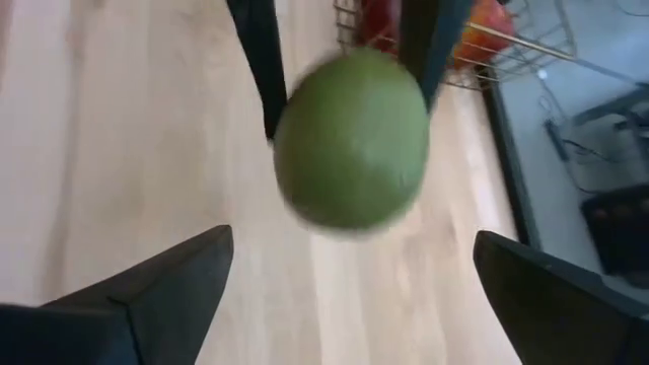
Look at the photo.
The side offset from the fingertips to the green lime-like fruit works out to 0.4 cm left.
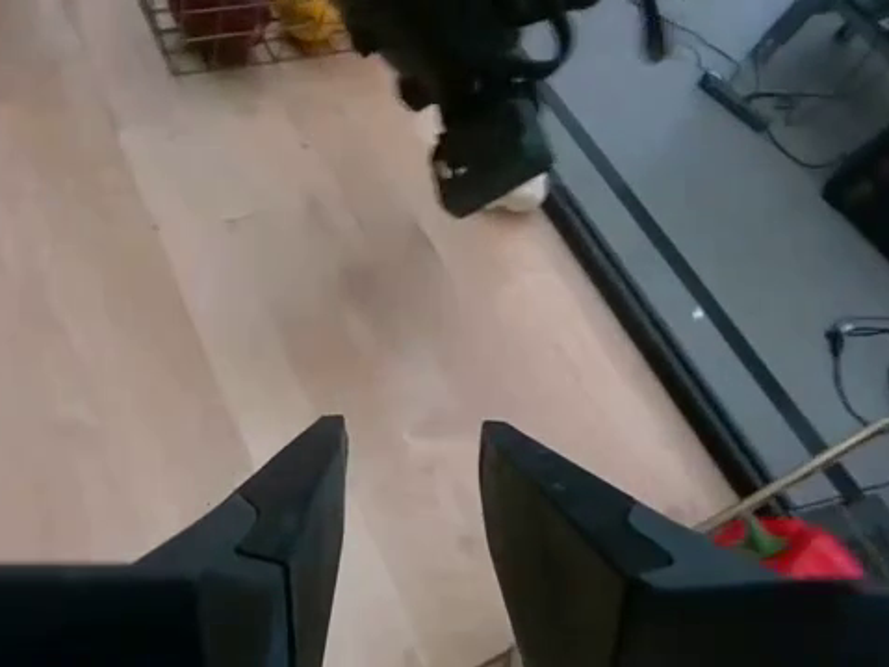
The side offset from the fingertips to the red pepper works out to 23.5 cm right.
